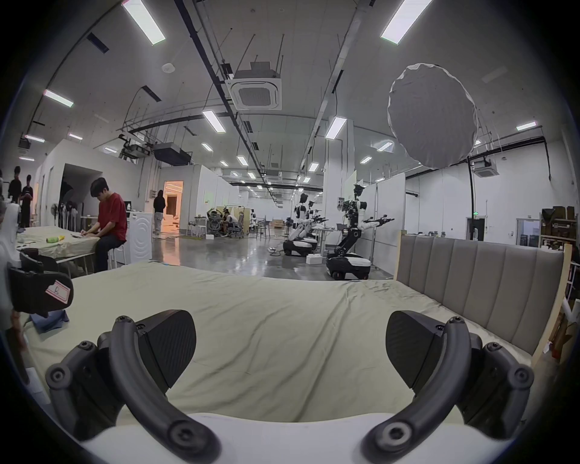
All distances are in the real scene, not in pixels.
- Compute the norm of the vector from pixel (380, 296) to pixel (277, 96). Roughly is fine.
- Between pixel (380, 296) and pixel (277, 96), the distance is 3.7 meters.
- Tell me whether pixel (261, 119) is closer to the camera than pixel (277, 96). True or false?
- False
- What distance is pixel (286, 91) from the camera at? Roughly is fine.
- The camera's distance to pixel (286, 91) comes out to 4.7 meters.
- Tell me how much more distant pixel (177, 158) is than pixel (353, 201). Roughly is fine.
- Seen from the camera, pixel (177, 158) lies further off than pixel (353, 201) by about 3.3 meters.
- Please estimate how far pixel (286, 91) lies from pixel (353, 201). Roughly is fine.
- The estimated distance from pixel (353, 201) to pixel (286, 91) is 5.0 meters.
